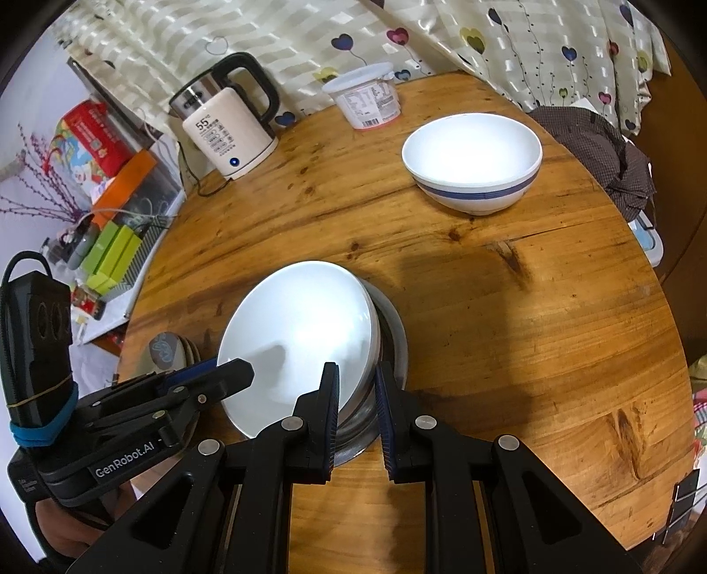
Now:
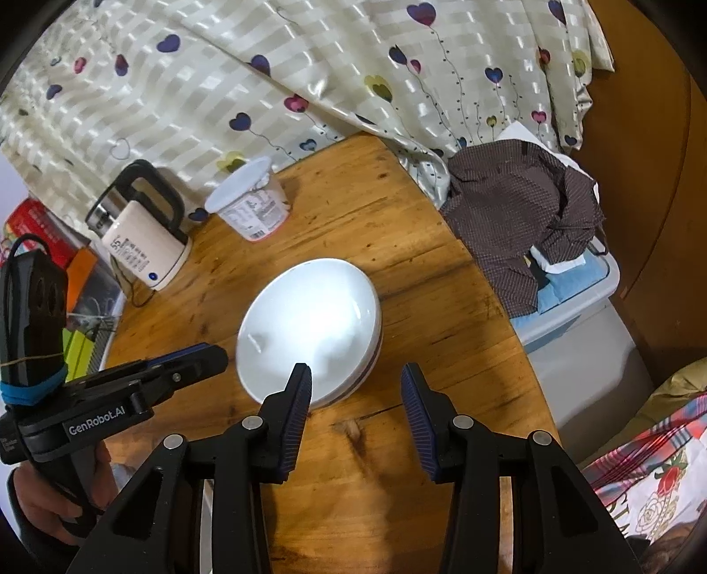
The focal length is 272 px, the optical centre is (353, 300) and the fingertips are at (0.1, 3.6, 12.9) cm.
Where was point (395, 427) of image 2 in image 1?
[542, 248]
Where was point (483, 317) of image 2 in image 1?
[591, 188]
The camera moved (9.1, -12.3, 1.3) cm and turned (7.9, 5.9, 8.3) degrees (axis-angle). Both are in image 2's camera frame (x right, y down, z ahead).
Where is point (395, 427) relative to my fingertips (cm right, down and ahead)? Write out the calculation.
In image 1: (542, 248)
Lens distortion: too large to triangulate
Depth ≈ 17.3 cm
Right of the camera ≈ 3.0 cm
Down from the camera ≈ 8.8 cm
Offset = (right, down, depth) - fingertips = (3.0, 8.8, 17.3) - (0.1, 3.6, 12.9) = (2.9, 5.2, 4.4) cm
If I closed now, would that point be between the fingertips? no
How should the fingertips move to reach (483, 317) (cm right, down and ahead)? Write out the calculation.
In image 1: (591, 188)
Lens distortion: too large to triangulate
Depth ≈ 18.9 cm
Right of the camera ≈ 9.9 cm
Down from the camera ≈ 1.3 cm
Offset = (right, down, depth) - fingertips = (9.9, 1.3, 18.9) - (0.1, 3.6, 12.9) = (9.8, -2.3, 6.0) cm
If I closed now, would that point be between the fingertips? no
